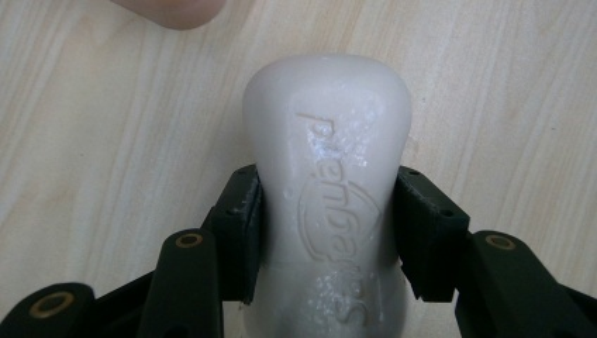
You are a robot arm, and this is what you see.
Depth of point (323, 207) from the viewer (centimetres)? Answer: About 7.0 centimetres from the camera.
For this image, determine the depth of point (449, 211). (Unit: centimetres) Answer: I'd estimate 6.8 centimetres.
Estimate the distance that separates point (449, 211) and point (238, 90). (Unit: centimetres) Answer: Just about 9.7 centimetres.
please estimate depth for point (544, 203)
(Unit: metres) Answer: Roughly 0.135 metres.
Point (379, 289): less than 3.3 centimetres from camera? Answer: No.
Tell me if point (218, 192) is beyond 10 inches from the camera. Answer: No.
